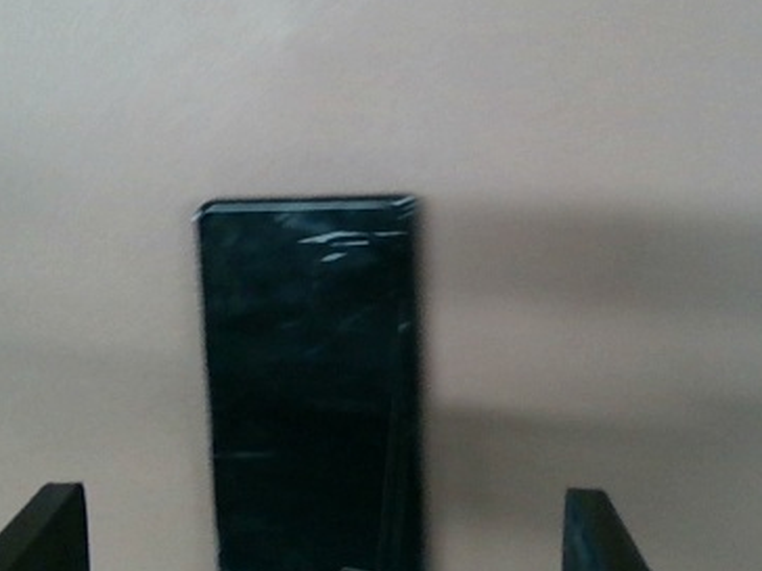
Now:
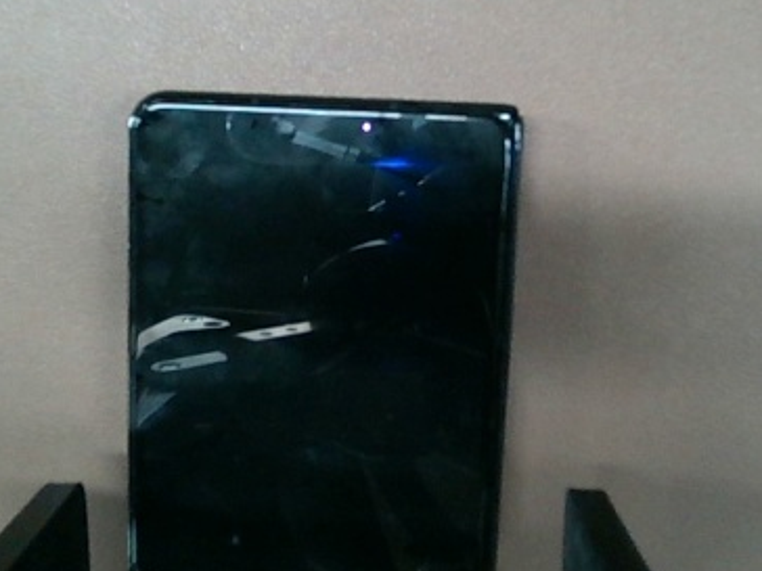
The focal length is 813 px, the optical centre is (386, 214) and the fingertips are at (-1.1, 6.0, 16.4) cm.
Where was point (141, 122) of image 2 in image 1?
[200, 218]
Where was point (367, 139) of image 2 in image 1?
[327, 222]
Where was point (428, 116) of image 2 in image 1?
[358, 213]
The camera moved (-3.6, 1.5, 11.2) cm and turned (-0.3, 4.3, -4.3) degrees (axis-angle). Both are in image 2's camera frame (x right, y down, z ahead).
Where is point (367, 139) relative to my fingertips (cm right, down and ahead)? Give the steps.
In image 1: (327, 222)
Lens distortion: small
Corrected for the turn = (327, 222) rotated by (0.3, -4.3, 4.3) degrees = (265, 211)
Parallax in x = 265 - 367 = -102 px
Pixels from centre = 265 - 386 = -121 px
Depth = (focal length · move right - pixels from centre · move ahead) / parallax = (813 · (-3.6) - (-121) · 11.2) / (-102) = (-2926.8 - (-1355.2)) / (-102) = -1571.6 / (-102) = 15.4 cm
Right of the camera = (x - centre x) · depth / focal length = (367 - 386) · 15.4 / 813 = -0.4 cm
Down from the camera = (y - centre y) · depth / focal length = (139 - 214) · 15.4 / 813 = -1.4 cm
Offset = (right, down, depth) - fingertips = (-0.4, -1.4, 15.4) - (-1.1, 6.0, 16.4) = (0.7, -7.4, -1.0) cm
Would the fingertips close on that exact spot? no
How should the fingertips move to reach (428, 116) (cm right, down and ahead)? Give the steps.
In image 1: (358, 213)
Lens distortion: small
Corrected for the turn = (358, 213) rotated by (0.3, -4.3, 4.3) degrees = (297, 204)
Parallax in x = 297 - 428 = -131 px
Pixels from centre = 297 - 386 = -89 px
Depth = (focal length · move right - pixels from centre · move ahead) / parallax = (813 · (-3.6) - (-89) · 11.2) / (-131) = (-2926.8 - (-996.8)) / (-131) = -1930 / (-131) = 14.7 cm
Right of the camera = (x - centre x) · depth / focal length = (428 - 386) · 14.7 / 813 = 0.8 cm
Down from the camera = (y - centre y) · depth / focal length = (116 - 214) · 14.7 / 813 = -1.8 cm
Offset = (right, down, depth) - fingertips = (0.8, -1.8, 14.7) - (-1.1, 6.0, 16.4) = (1.9, -7.8, -1.7) cm
Would the fingertips close on that exact spot? no
